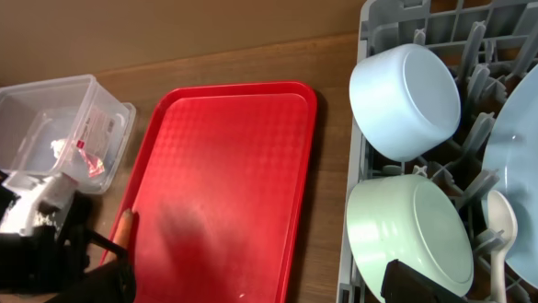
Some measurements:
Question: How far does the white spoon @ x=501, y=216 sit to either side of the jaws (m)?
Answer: right: 0.203 metres

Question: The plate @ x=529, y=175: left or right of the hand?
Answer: right

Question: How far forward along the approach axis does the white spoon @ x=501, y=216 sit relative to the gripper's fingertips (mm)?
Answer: 138 millimetres

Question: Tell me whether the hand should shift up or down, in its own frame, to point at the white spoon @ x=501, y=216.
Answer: down

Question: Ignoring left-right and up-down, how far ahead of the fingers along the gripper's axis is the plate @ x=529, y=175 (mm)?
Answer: 165 millimetres

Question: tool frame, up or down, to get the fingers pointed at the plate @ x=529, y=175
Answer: down

